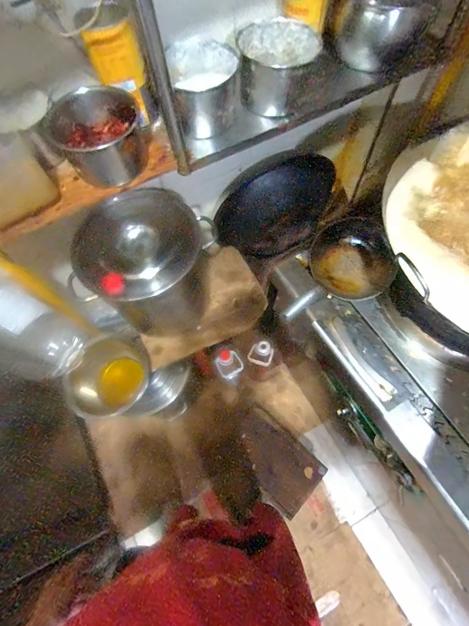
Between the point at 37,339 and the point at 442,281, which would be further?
the point at 37,339

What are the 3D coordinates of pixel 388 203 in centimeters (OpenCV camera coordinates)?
(32.0, -22.8, 64.7)

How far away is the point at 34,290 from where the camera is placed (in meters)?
0.99

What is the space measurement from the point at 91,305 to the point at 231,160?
0.75 m

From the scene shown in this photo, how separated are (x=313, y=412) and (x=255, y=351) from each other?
1.524 ft

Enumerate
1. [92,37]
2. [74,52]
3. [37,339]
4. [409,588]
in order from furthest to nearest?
[409,588] → [37,339] → [74,52] → [92,37]

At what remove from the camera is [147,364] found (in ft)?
3.54

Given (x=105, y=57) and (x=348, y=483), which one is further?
(x=348, y=483)

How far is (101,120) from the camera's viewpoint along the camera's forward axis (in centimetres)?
63.4

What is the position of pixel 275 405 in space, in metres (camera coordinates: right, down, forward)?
(0.195, 0.438, 1.470)

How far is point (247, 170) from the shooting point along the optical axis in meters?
1.09

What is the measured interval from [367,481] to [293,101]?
4.436ft

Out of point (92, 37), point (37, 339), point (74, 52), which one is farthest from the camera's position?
point (37, 339)

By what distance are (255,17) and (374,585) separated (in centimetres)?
173.6

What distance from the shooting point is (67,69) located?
64.5 cm

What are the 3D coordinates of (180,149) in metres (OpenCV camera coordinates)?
(-0.114, -0.347, 0.659)

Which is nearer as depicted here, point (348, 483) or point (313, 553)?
point (313, 553)

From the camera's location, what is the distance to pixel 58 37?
1.941 ft

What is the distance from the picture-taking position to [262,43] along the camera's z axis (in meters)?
0.72

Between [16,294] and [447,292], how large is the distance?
1.13 metres

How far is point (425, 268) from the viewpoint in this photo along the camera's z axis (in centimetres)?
59.7

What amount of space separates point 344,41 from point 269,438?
1.29 meters

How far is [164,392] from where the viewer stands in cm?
112.8
